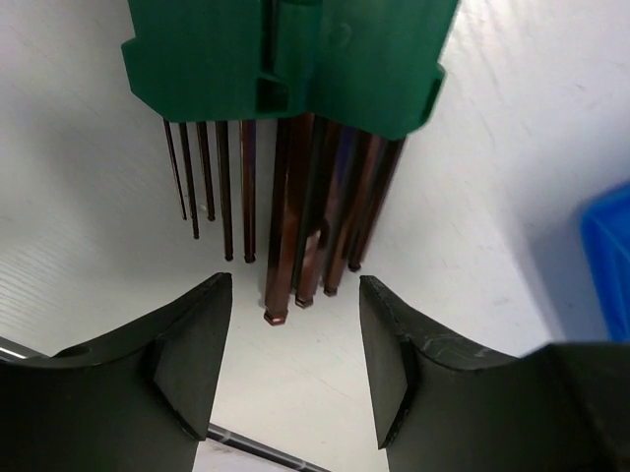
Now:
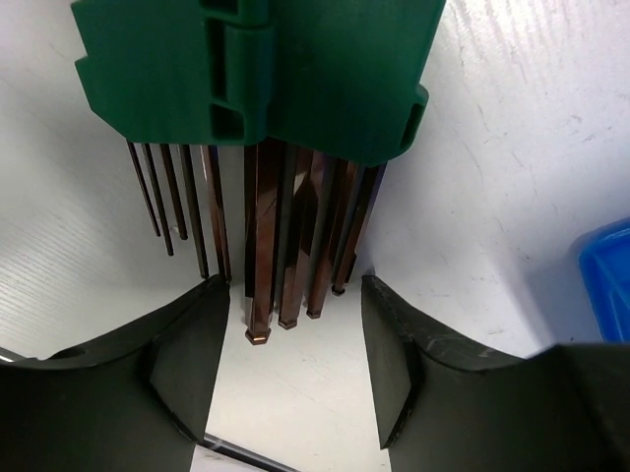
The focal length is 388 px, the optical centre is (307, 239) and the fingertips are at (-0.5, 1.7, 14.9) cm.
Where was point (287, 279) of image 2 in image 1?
[306, 257]
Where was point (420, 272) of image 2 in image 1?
[433, 244]
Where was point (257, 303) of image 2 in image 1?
[279, 281]
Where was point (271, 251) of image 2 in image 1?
[296, 228]
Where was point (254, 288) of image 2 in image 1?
[278, 265]
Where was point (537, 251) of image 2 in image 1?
[541, 217]
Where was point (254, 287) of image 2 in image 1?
[278, 264]
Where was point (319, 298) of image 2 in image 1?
[335, 276]
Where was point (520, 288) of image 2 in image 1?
[524, 256]
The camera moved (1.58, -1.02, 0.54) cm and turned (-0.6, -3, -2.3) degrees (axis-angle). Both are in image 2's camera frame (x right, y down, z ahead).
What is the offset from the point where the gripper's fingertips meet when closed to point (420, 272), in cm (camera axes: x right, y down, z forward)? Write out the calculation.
Match in image 1: (433, 244)
Lens distortion: small
With the camera's turn undone = (433, 244) rotated by (0.6, 3, 2.3) degrees = (456, 246)
Disparity in x = 456 − 420 = 36 px
Pixels from centre = 456 − 307 = 149 px
Depth = (focal length × move right − pixels from centre × move ahead) / disparity = (388 × 1.58 − 149 × 0.54) / 36 = (613.04 − 80.46) / 36 = 532.58 / 36 = 14.8 cm
Right of the camera = (x − centre x) × depth / focal length = (420 − 307) × 14.8 / 388 = 4.3 cm
Down from the camera = (y − centre y) × depth / focal length = (272 − 239) × 14.8 / 388 = 1.3 cm
From the fingertips = (right, down, depth) − fingertips = (4.3, 1.3, 14.8) − (-0.5, 1.7, 14.9) = (4.8, -0.4, -0.1) cm
Between the fingers? maybe
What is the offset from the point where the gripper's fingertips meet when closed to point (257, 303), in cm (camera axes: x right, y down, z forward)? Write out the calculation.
Match in image 1: (279, 281)
Lens distortion: small
With the camera's turn undone = (279, 281) rotated by (0.6, 3, 2.3) degrees = (298, 276)
Disparity in x = 298 − 257 = 41 px
Pixels from centre = 298 − 307 = -9 px
Depth = (focal length × move right − pixels from centre × move ahead) / disparity = (388 × 1.58 − (-9) × 0.54) / 41 = (613.04 − (-4.86)) / 41 = 617.9 / 41 = 15.1 cm
Right of the camera = (x − centre x) × depth / focal length = (257 − 307) × 15.1 / 388 = -1.9 cm
Down from the camera = (y − centre y) × depth / focal length = (303 − 239) × 15.1 / 388 = 2.5 cm
From the fingertips = (right, down, depth) − fingertips = (-1.9, 2.5, 15.1) − (-0.5, 1.7, 14.9) = (-1.4, 0.8, 0.2) cm
Between the fingers? yes
